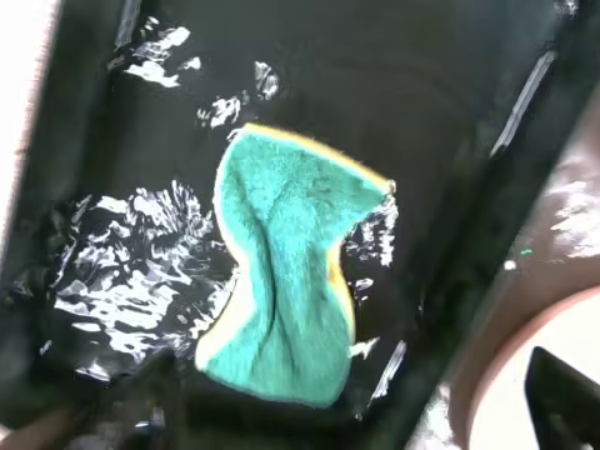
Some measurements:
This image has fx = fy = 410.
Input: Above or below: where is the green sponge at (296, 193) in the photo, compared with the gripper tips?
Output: above
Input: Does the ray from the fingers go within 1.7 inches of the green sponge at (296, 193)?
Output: yes
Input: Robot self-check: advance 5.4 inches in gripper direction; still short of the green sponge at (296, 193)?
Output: no
